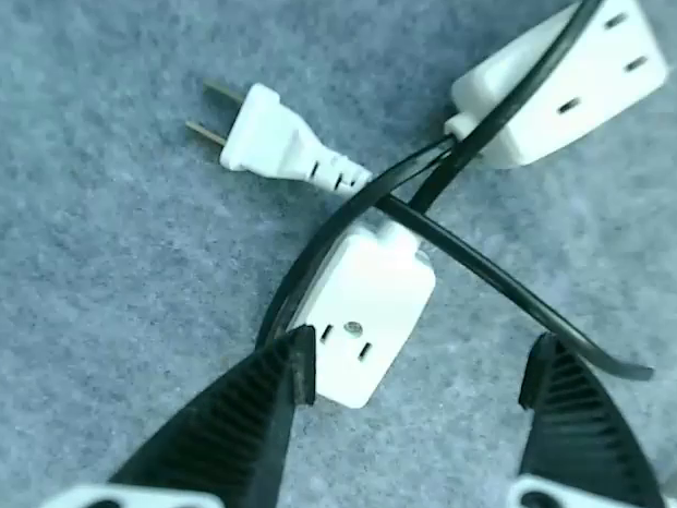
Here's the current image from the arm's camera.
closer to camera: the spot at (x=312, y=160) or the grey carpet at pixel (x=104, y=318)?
spot at (x=312, y=160)
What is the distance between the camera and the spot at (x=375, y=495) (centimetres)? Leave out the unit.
17.4
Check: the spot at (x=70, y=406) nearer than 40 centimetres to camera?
Yes
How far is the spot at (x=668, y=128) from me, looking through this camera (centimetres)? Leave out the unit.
14.7
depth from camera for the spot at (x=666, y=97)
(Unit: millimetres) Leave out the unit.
145
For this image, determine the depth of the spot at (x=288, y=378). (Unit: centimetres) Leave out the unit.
10.9
